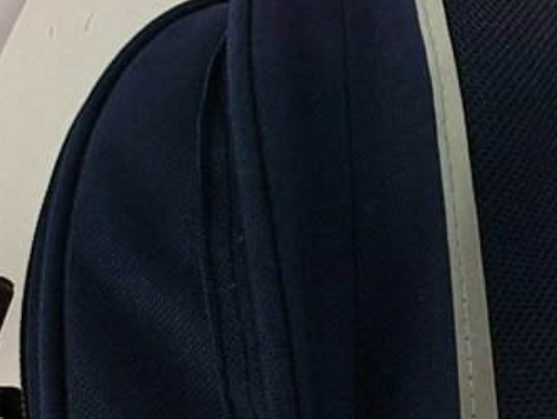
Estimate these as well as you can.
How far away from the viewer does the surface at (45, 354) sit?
9.7 cm

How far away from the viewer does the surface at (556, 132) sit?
15.0 cm

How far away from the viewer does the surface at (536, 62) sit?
15.4 cm

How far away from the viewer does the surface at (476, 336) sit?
13.2 cm

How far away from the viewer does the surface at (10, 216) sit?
51.8 cm

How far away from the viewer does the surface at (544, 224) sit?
14.2 cm

